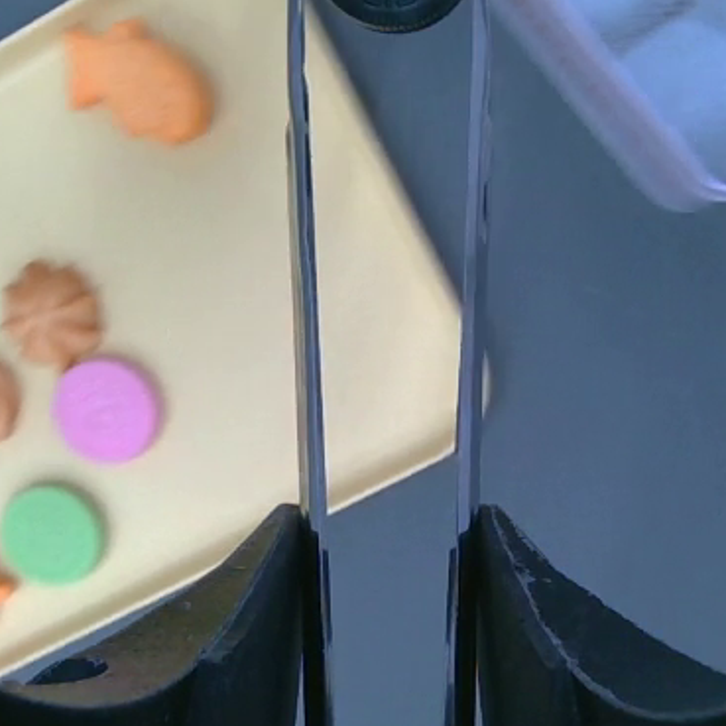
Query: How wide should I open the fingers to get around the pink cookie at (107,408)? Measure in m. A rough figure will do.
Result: 0.05
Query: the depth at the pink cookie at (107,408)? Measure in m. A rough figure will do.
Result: 0.32
